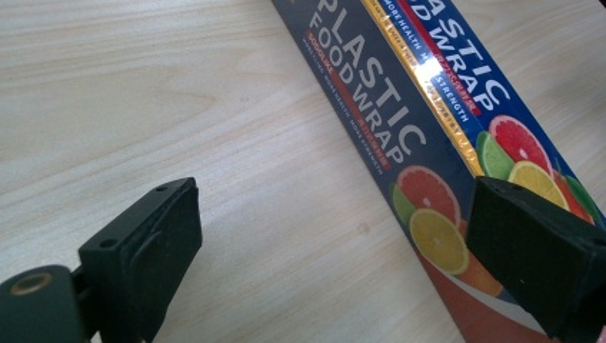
Please determine whether the spot at pixel (463, 319) is closer to the camera than the spot at pixel (545, 40). Answer in JSON. Answer: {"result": true}
How far is the spot at pixel (509, 22) from me, looking through this camera? Measure in centimeters. Answer in JSON. Answer: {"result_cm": 26.0}
Check whether the distance from the camera to the spot at pixel (299, 223) exceeds 8 cm. Answer in JSON. Answer: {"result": true}
If I'm looking through this camera, how far away is the spot at pixel (400, 223)? Measure in centimeters. Answer in JSON. Answer: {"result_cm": 15.2}
How far from the camera would you say the spot at pixel (197, 22) is? Measure in centimeters. Answer in JSON. Answer: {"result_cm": 15.9}
Estimate the real-world distance between the spot at pixel (509, 22) and the spot at pixel (400, 223). Measure in centimeters. Answer in JSON. Answer: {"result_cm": 22.5}
depth of the spot at pixel (438, 17)
Measure in centimeters. Answer in JSON. Answer: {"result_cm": 13.4}
What's the as-the-crow-flies distance from the spot at pixel (438, 17) to the spot at pixel (197, 22)? Measure in centimeters. Answer in JSON. Answer: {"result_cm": 11.6}
